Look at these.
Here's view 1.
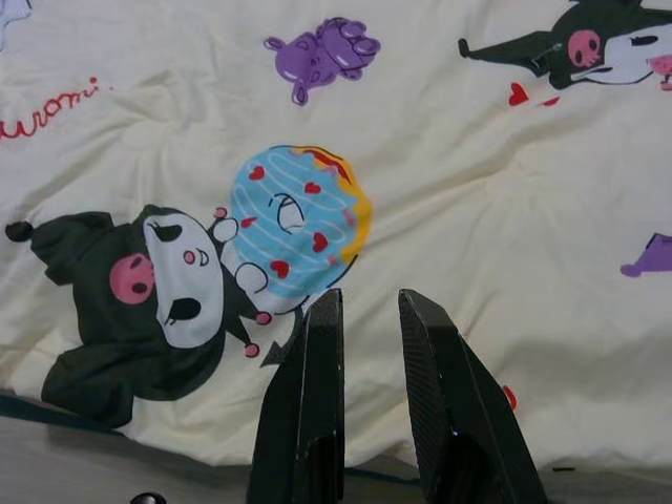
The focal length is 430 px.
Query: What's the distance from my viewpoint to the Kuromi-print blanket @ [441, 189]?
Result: 35.7 cm
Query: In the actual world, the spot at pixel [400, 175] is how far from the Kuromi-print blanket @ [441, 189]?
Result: 3.6 cm
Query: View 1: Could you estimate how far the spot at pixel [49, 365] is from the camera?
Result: 32.5 cm
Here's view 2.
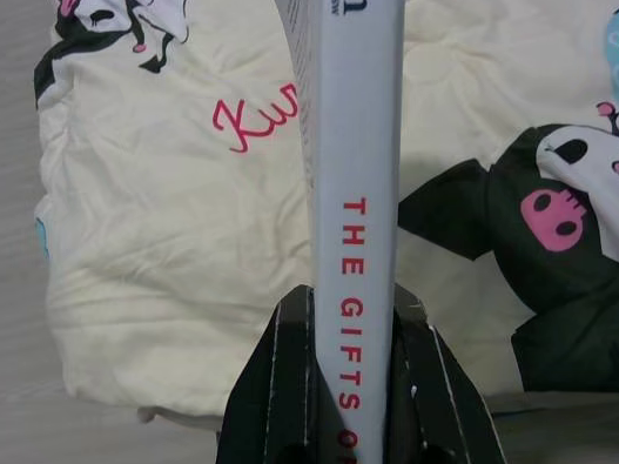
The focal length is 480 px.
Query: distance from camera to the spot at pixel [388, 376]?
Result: 7.4 cm
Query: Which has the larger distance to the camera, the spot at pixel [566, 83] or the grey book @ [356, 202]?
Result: the spot at pixel [566, 83]
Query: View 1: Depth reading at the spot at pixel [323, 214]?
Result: 34.6 cm
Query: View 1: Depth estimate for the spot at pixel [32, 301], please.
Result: 33.7 cm
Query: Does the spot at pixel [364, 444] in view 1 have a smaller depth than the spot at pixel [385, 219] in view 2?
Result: no
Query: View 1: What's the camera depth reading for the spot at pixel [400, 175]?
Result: 36.5 cm
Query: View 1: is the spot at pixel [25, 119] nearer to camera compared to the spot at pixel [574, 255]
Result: no
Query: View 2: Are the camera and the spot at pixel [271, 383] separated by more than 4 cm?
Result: yes
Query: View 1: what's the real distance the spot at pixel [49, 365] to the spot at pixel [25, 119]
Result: 23.3 cm
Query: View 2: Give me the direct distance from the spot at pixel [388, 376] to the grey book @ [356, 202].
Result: 2.7 cm
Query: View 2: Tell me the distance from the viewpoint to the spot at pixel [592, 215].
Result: 29.4 cm
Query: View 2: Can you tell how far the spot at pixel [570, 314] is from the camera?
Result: 28.5 cm
